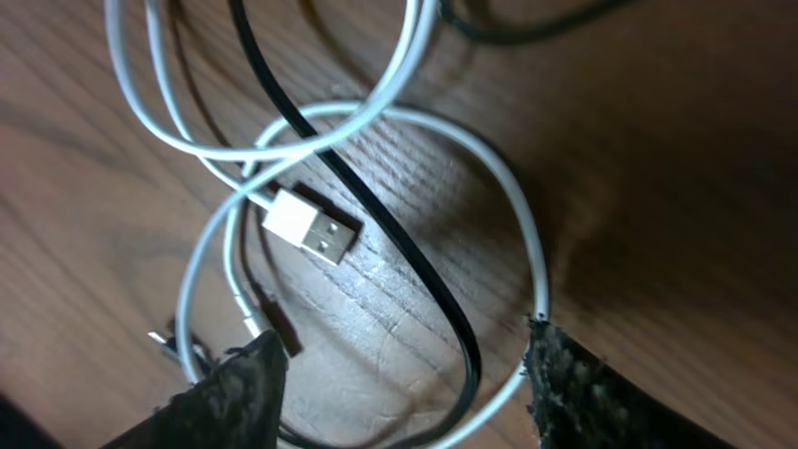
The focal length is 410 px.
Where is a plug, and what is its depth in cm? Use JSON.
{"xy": [297, 220], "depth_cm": 12.0}
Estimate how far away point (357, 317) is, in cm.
13.1
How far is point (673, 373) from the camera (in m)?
0.103
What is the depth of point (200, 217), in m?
0.139
